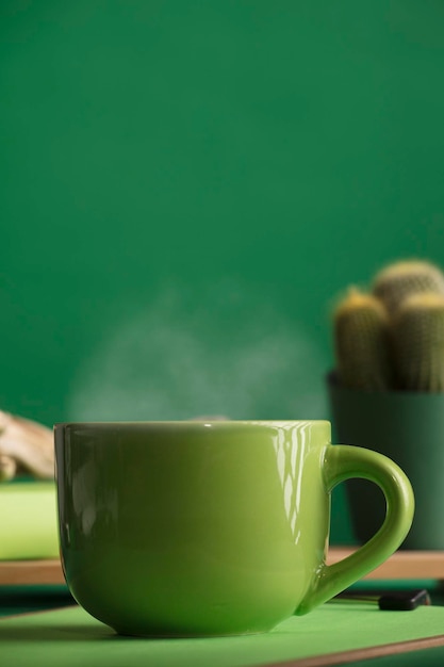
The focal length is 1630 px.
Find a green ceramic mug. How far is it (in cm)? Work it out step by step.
Position in the image: (211, 523)
Edge pixels: (61, 526), (412, 514)
Apparent span = sqrt((412 - 61)^2 + (526 - 514)^2) = 351 px
Real span: about 12.9 cm
Depth = focal length * real span / apparent span = 1630 * 12.9 / 351 = 59.9 cm
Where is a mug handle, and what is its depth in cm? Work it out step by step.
Position in the image: (382, 538)
Edge pixels: (306, 613), (382, 455)
Apparent span = sqrt((382 - 306)^2 + (613 - 455)^2) = 175 px
Real span: about 6.6 cm
Depth = focal length * real span / apparent span = 1630 * 6.6 / 175 = 61.5 cm
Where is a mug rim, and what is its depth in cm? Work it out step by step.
Position in the image: (196, 423)
Edge pixels: (53, 425), (330, 423)
Apparent span = sqrt((330 - 53)^2 + (425 - 423)^2) = 277 px
Real span: about 10.1 cm
Depth = focal length * real span / apparent span = 1630 * 10.1 / 277 = 59.4 cm
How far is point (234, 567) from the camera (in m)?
0.594
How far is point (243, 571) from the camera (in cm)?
59.5
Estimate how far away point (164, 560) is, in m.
0.591
